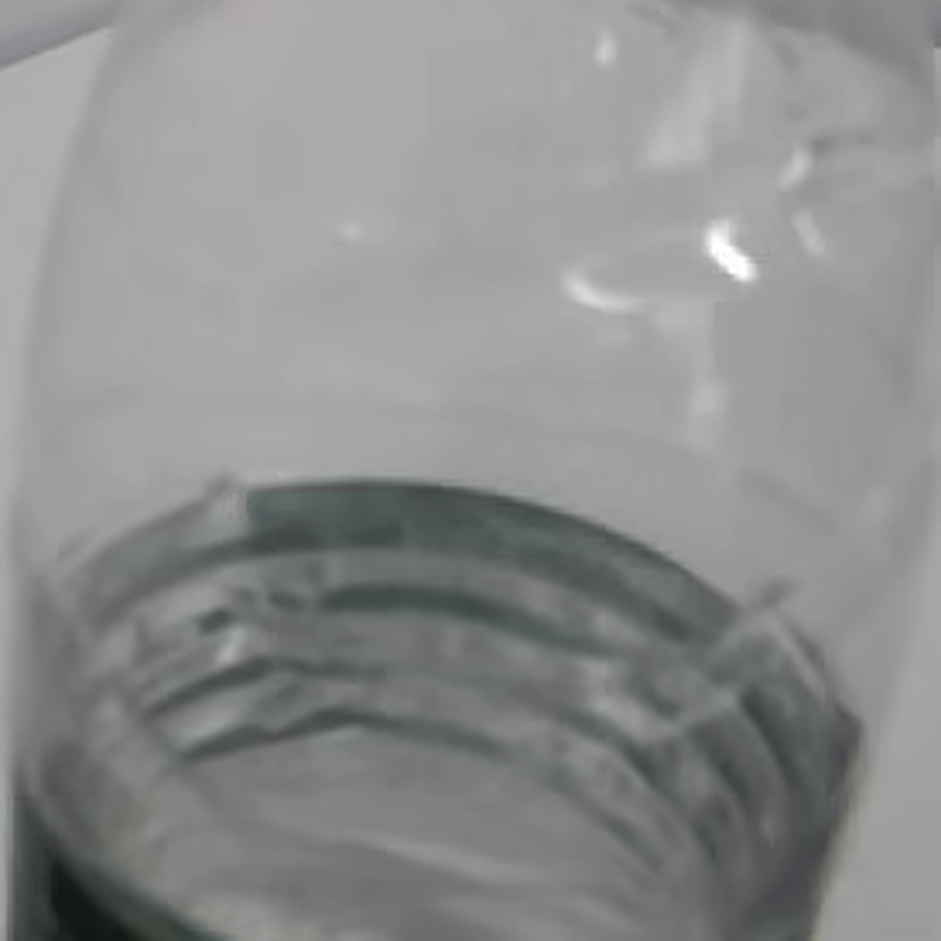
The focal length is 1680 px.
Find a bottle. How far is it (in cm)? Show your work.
Pixel: (480, 415)
Edge pixels: (18, 510), (925, 531)
Size in pixels = √((925 − 18)² + (531 − 510)²) = 907 px
True size ≈ 16.7 cm
Distance from the camera = focal length × true size ÷ size in pixels = 1680 × 16.7 ÷ 907 = 30.9 cm
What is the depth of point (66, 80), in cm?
46.2
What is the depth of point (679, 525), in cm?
31.3
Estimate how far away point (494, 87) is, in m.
0.521
